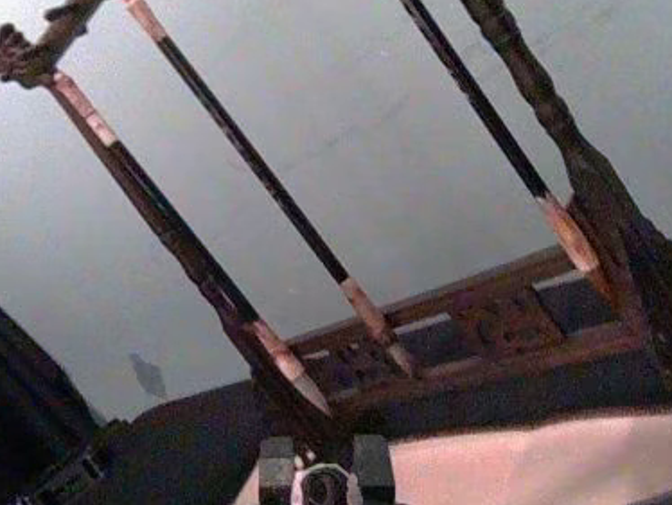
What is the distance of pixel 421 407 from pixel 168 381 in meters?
0.51

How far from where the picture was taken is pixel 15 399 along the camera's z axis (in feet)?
3.33

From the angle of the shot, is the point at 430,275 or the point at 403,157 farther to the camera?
the point at 430,275

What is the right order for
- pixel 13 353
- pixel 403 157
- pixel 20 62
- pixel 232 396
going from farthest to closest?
pixel 13 353 > pixel 232 396 > pixel 403 157 > pixel 20 62

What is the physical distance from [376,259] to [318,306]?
0.322 ft

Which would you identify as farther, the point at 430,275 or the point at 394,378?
the point at 430,275

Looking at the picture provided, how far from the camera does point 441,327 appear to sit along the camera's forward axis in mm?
426

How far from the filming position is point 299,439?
0.48 metres

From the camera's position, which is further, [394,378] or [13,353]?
[13,353]

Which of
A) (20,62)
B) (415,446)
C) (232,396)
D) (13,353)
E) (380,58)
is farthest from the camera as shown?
(13,353)

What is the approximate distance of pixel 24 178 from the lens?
80.3cm

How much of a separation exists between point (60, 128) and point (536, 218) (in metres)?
0.49

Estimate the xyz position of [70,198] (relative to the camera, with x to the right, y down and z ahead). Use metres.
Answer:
(-0.300, -0.061, 0.781)

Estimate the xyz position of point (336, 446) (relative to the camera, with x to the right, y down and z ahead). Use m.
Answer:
(0.000, 0.133, 0.490)

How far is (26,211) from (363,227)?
47.0 cm

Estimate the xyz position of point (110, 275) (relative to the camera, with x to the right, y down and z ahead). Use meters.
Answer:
(-0.272, 0.028, 0.839)

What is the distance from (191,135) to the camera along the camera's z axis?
0.63 m

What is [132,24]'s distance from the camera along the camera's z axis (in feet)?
1.92

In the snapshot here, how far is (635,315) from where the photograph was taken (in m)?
0.30

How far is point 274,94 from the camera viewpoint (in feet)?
1.84

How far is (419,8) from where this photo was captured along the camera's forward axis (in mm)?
275

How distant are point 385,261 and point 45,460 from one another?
2.313 feet

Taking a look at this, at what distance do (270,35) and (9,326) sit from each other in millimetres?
717
